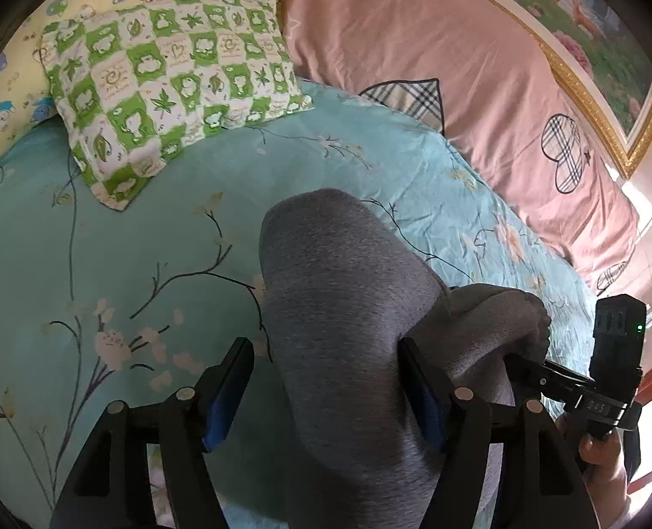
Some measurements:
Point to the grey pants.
(350, 311)
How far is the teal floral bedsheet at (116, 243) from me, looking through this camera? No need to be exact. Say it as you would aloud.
Fifteen centimetres
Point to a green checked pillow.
(167, 87)
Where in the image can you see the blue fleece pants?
Blue fleece pants not visible
